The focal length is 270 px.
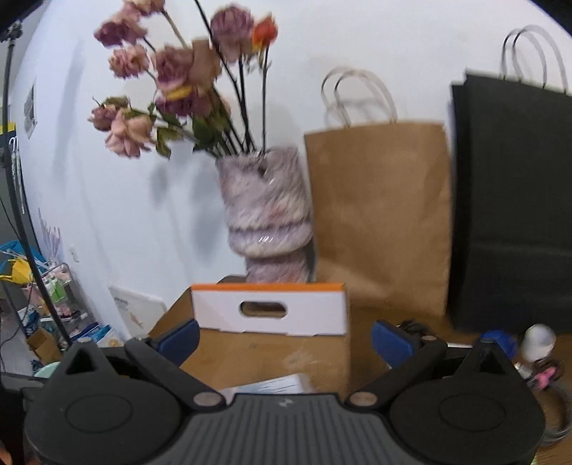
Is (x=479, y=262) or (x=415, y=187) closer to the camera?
(x=479, y=262)

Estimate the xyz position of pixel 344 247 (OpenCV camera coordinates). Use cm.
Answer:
(8.4, -1.7, 38.7)

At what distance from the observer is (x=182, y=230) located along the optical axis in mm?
621

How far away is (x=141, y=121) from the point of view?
0.285 m

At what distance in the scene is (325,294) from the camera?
0.329m

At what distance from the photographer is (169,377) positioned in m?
0.063

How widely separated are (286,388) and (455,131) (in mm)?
372

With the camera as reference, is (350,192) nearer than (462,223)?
No

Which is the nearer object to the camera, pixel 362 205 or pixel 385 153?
pixel 385 153

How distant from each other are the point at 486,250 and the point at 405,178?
13.8cm

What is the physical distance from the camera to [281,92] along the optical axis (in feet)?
1.253

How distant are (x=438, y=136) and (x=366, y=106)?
0.123m

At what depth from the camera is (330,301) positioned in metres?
0.330

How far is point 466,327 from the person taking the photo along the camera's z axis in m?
0.289

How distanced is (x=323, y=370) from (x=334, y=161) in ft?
0.905

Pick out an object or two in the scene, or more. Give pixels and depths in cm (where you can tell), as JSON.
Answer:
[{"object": "purple vase", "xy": [266, 214], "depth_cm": 35.1}, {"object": "blue cap", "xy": [499, 340]}, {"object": "brown paper bag", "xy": [379, 221], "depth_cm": 34.2}, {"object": "box", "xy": [272, 352], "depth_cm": 32.7}, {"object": "black bag", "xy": [511, 200], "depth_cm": 21.6}]

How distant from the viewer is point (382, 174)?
321 millimetres

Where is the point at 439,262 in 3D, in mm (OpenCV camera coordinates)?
(206, 4, 318)
